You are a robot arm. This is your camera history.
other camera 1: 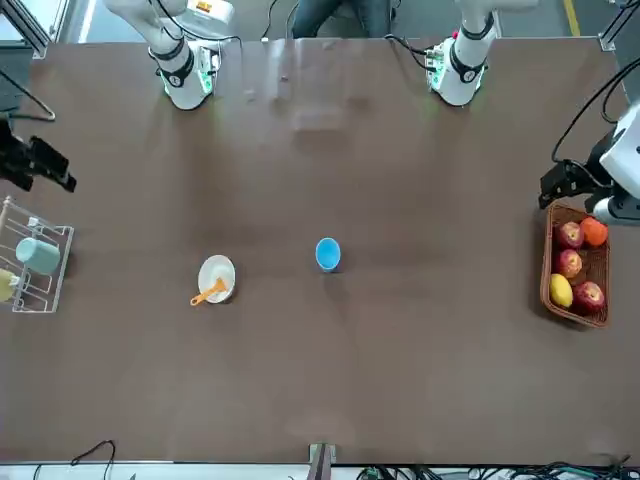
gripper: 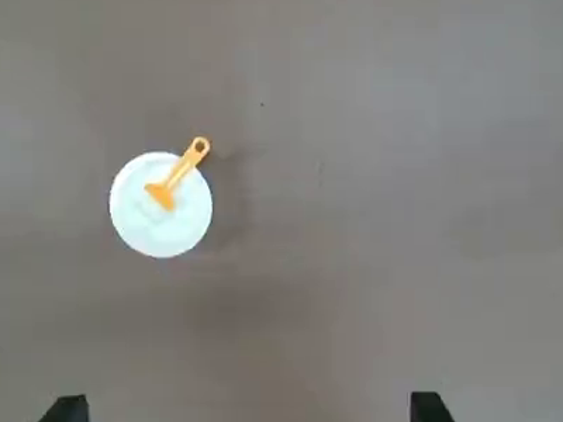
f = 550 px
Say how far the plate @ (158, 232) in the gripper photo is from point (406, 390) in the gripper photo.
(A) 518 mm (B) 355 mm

(B) 355 mm

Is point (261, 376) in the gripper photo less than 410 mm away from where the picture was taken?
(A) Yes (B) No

(B) No

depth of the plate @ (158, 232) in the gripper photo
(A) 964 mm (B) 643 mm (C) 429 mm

(B) 643 mm

